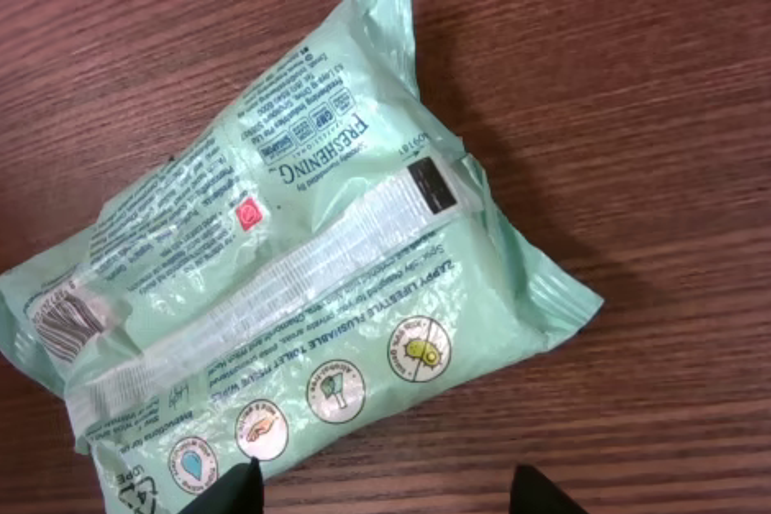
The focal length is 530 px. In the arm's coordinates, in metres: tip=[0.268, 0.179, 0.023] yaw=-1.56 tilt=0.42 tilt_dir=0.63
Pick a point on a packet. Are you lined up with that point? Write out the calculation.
Packet: at (304, 279)
Where the gripper would land: (422, 425)
Offset right in the image: about -0.020 m
Offset up in the image: about 0.036 m
Image right, in the arm's axes = (cos(yaw), sin(yaw)) = (cos(-1.56), sin(-1.56)) = (0.011, -1.000)
Image up, in the arm's axes = (-sin(yaw), cos(yaw)) = (1.000, 0.011)
Move = offset right * image right + offset up * image up = -0.020 * (0.011, -1.000) + 0.036 * (1.000, 0.011) = (0.036, 0.020) m
Goal = tip + move = (0.268, 0.179) + (0.036, 0.020) = (0.304, 0.199) m
Distance to move = sqrt(0.036^2 + 0.020^2) = 0.041 m
Lined up (within 0.02 m)? 0.041 >= 0.02, so no
